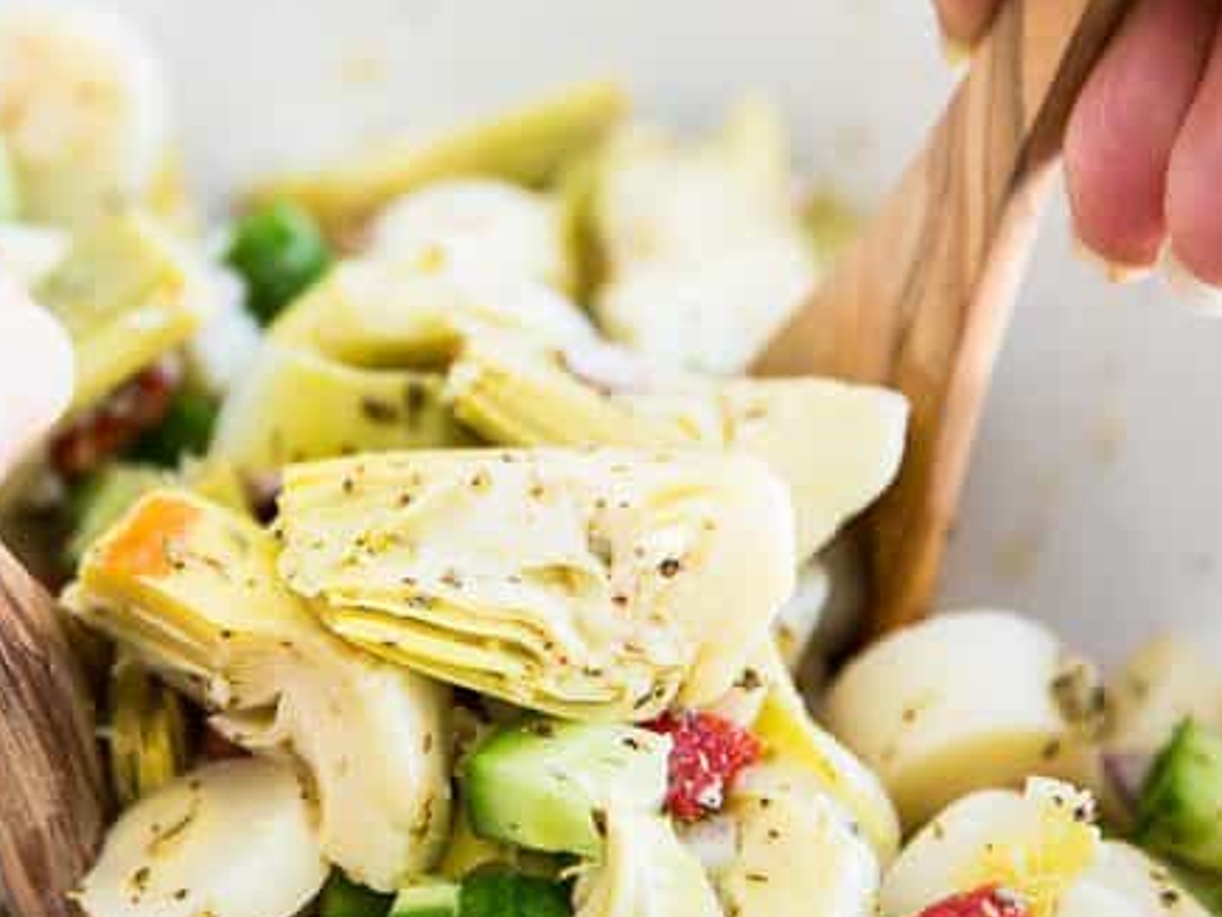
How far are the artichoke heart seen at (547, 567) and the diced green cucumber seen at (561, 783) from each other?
2.4 cm.
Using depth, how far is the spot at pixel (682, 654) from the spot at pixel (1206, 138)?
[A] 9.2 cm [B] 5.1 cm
A
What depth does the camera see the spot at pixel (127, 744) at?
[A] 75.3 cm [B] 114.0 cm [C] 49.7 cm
C
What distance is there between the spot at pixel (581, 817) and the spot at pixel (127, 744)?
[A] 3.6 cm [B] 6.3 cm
B
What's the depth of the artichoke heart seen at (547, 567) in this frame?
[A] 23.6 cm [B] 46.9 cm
B
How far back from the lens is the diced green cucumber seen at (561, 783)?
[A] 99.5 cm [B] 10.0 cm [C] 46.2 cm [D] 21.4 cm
C
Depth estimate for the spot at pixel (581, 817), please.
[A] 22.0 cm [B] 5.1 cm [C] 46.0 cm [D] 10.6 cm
C
